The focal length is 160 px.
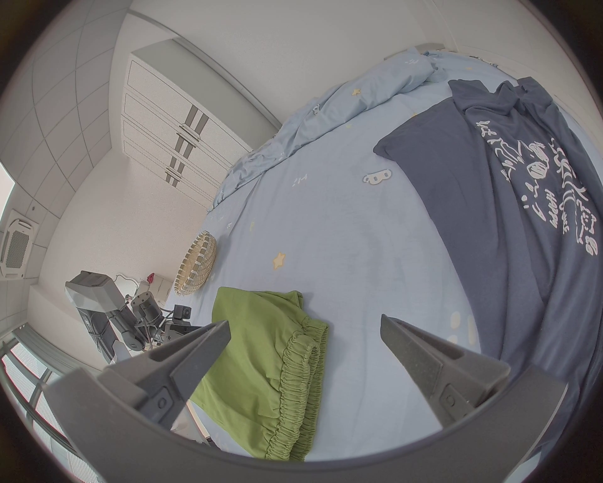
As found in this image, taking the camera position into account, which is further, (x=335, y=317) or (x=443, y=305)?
(x=335, y=317)

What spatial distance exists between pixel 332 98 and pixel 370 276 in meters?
0.659

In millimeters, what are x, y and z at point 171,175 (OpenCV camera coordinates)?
(-1730, -899, 1730)

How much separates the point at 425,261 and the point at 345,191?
18.9 cm

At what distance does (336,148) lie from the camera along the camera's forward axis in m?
0.396

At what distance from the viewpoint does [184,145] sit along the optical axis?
4.188ft

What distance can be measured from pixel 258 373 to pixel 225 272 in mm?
351

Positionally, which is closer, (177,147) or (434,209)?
(434,209)

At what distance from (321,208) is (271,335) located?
235 millimetres

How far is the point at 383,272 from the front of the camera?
177mm

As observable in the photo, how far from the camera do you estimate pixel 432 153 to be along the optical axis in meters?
0.184

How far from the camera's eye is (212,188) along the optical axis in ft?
6.038

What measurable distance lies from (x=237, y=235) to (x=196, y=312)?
307 mm

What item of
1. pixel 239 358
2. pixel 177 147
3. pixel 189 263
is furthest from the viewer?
pixel 177 147

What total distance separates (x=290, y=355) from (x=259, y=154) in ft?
2.732

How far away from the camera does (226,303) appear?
0.255 m

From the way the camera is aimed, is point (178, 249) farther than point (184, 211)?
Yes

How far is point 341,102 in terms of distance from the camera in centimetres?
43.4

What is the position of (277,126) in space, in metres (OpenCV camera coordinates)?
(-0.236, -1.207, 1.471)

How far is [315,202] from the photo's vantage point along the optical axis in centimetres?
33.3

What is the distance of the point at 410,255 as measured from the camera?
0.164 m

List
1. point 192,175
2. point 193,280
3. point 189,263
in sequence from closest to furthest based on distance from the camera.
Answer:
1. point 193,280
2. point 189,263
3. point 192,175

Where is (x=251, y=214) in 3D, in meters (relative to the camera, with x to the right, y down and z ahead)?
(-0.167, -0.096, 0.538)
